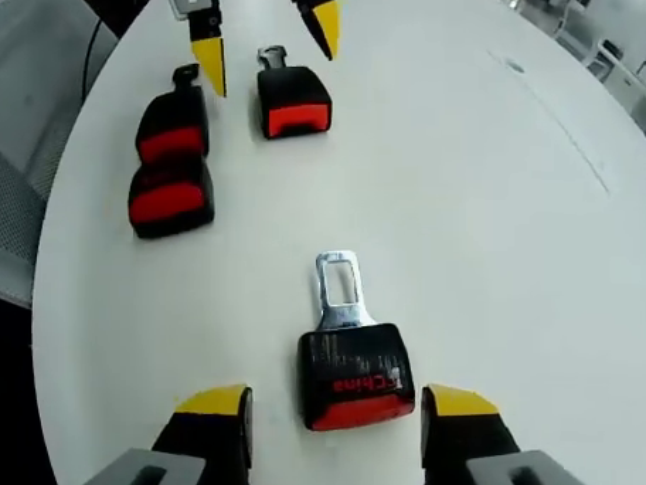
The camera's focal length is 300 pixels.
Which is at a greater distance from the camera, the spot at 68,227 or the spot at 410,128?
That would be the spot at 410,128.
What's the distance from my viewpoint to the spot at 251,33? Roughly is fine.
Its depth is about 34 cm.
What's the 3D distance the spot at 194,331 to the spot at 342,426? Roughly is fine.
About 9 cm, straight-line.
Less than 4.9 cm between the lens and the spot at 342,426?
No.
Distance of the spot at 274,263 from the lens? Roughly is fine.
Around 17 cm.
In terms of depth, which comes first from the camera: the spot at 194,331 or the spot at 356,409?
The spot at 356,409.
